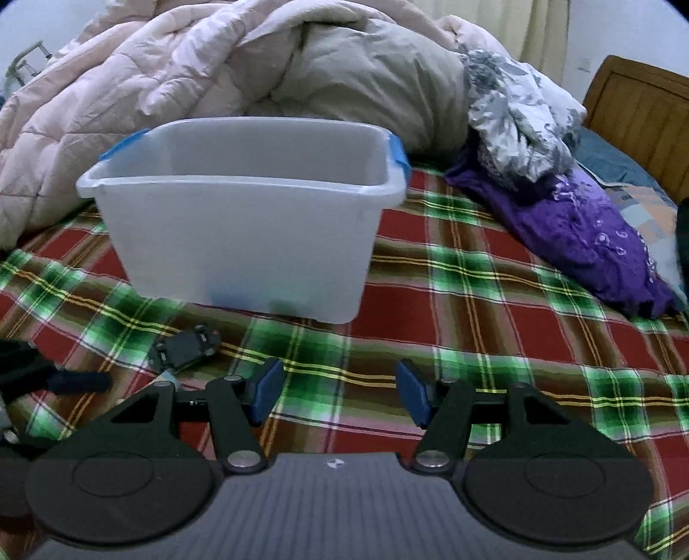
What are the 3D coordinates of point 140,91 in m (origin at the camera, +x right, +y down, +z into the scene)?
(-0.310, -0.305, 0.354)

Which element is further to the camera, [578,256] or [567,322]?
[578,256]

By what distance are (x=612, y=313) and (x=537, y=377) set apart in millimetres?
193

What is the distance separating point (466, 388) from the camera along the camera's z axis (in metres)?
0.087

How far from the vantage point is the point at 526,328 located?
11.08 inches

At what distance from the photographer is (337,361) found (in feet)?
0.814

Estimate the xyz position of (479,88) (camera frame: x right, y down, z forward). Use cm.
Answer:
(23.8, -34.4, 43.5)

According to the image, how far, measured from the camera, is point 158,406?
0.071 meters

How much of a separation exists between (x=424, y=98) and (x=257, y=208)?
1.409 ft

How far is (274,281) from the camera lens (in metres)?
0.252

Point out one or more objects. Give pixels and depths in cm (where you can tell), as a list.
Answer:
- wooden headboard (637,112)
- pink quilt (172,73): 37.5 cm
- purple garment (577,233): 35.9 cm
- grey-patterned cloth (516,112): 41.5 cm

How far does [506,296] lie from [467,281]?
0.047 meters

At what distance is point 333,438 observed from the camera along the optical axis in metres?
0.198

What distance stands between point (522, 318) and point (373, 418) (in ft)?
0.628

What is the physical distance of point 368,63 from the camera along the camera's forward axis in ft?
1.363

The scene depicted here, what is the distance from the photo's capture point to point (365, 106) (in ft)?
1.507

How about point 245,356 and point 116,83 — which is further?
point 116,83
